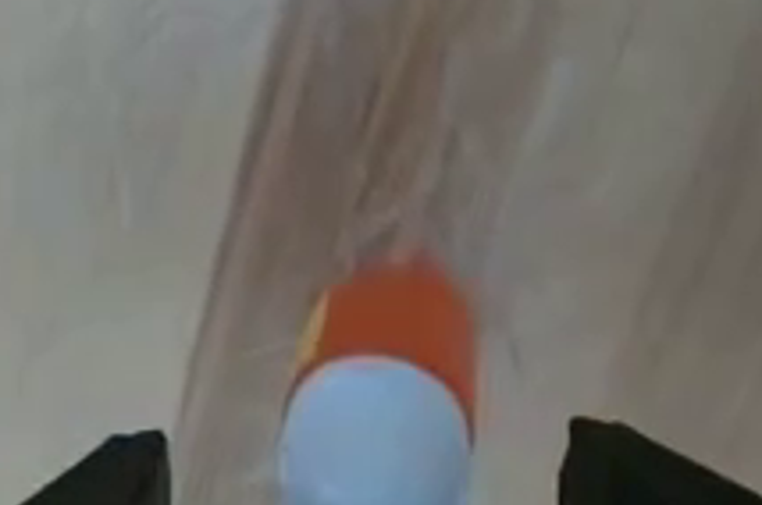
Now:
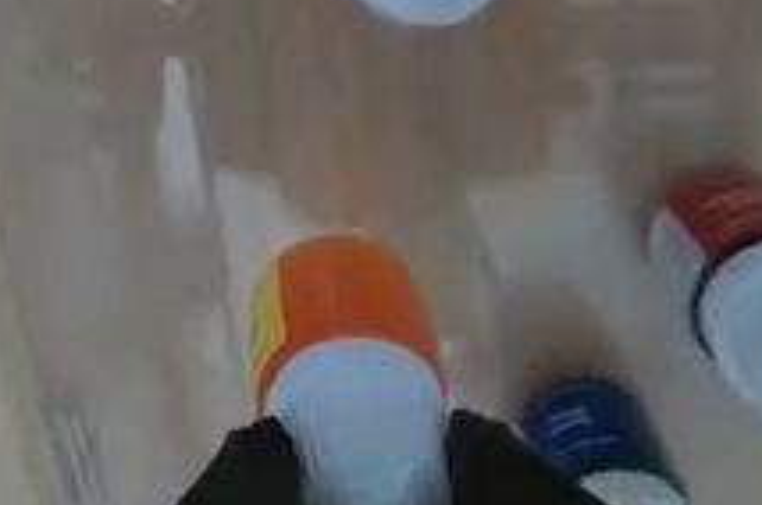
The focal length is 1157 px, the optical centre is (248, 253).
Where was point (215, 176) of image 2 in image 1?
out of view
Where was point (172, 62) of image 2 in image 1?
out of view
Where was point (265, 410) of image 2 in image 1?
on the gripper
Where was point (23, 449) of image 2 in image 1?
out of view
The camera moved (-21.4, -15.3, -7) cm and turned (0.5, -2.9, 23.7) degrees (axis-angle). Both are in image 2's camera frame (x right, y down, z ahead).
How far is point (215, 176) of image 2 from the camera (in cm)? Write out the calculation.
Match in image 1: out of view, so can't triangulate
Estimated depth ≈ 15.1 cm
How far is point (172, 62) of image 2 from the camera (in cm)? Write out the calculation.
Match in image 1: out of view, so can't triangulate
Estimated depth ≈ 14.6 cm
